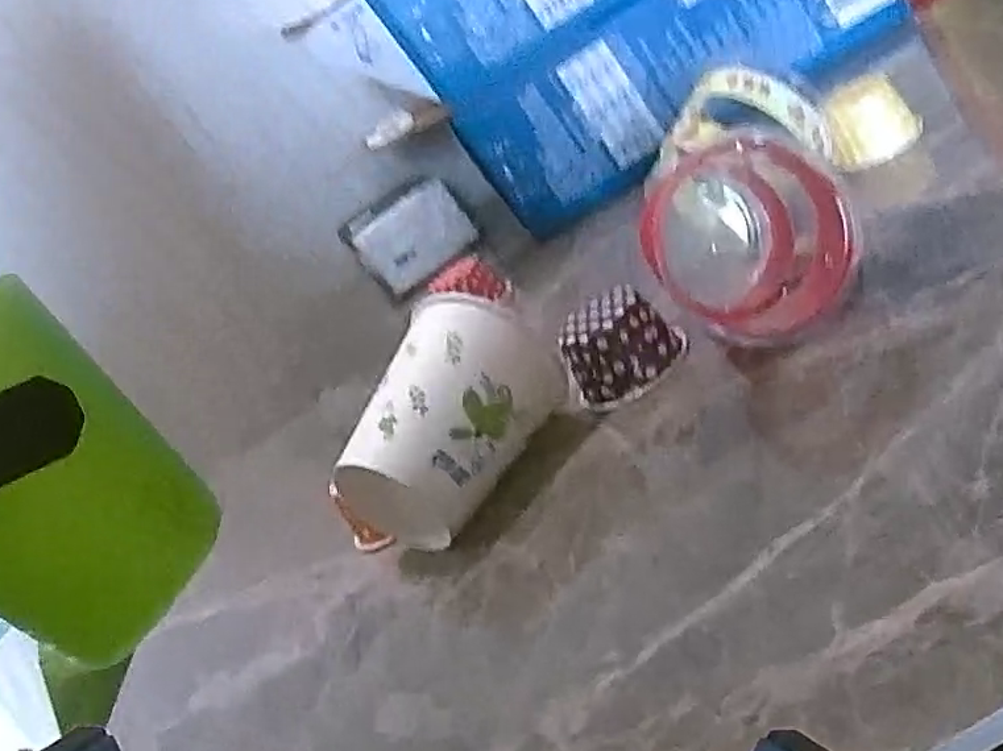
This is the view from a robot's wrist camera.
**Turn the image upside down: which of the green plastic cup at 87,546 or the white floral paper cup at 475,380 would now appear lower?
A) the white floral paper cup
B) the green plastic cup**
A

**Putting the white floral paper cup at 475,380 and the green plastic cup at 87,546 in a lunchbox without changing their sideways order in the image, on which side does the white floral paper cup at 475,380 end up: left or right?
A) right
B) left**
A

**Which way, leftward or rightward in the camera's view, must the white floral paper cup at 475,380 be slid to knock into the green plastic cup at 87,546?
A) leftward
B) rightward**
A

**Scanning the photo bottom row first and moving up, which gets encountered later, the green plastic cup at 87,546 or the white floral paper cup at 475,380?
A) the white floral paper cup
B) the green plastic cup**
A

